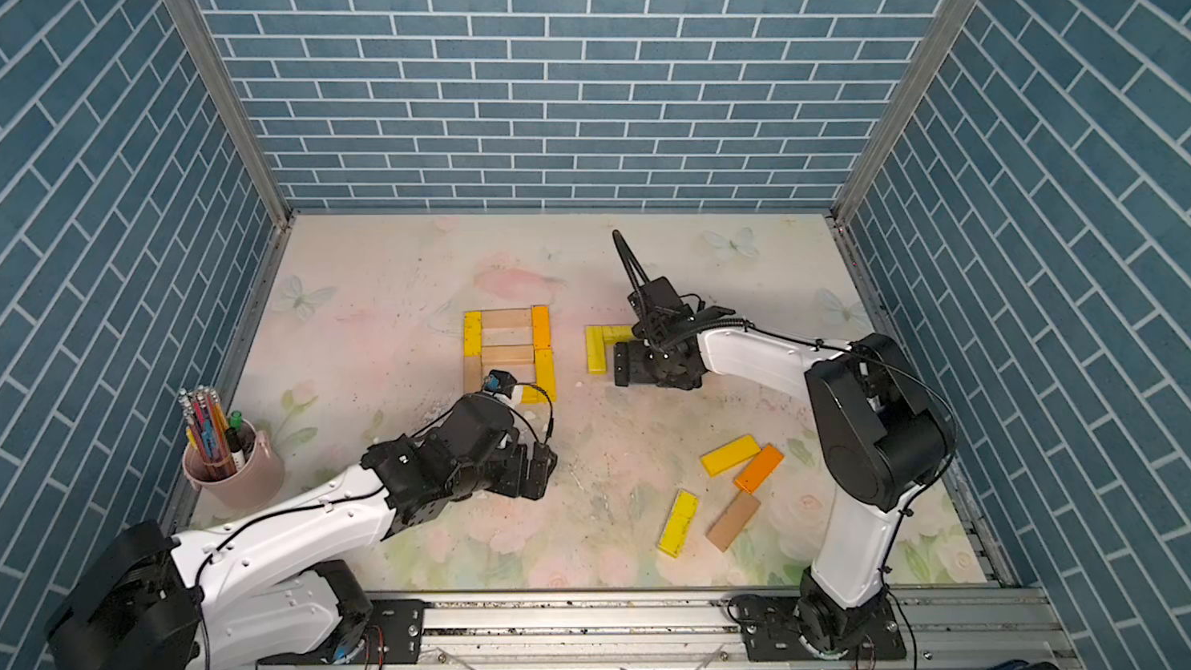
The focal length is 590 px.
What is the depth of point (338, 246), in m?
1.183
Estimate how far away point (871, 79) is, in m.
1.038
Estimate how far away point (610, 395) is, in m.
0.974
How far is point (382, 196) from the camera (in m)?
1.243
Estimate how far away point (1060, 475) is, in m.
0.760
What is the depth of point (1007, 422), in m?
0.839
